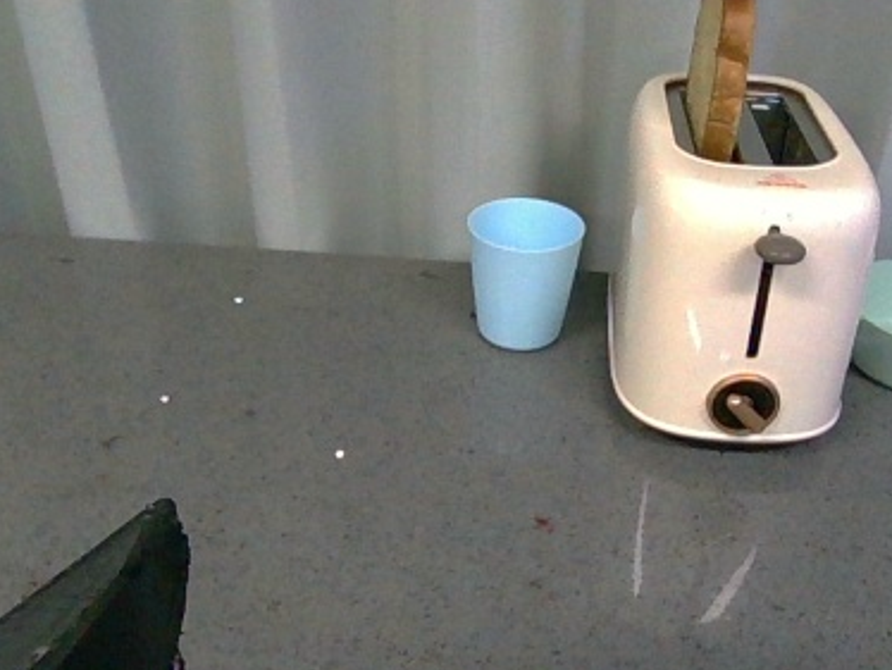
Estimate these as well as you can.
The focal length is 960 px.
Input: How broad is the toaster? Give it in cm. Roughly is fine.
Output: 13 cm
Input: please estimate depth for the toaster
Give it in cm. Roughly is fine.
Output: 50 cm
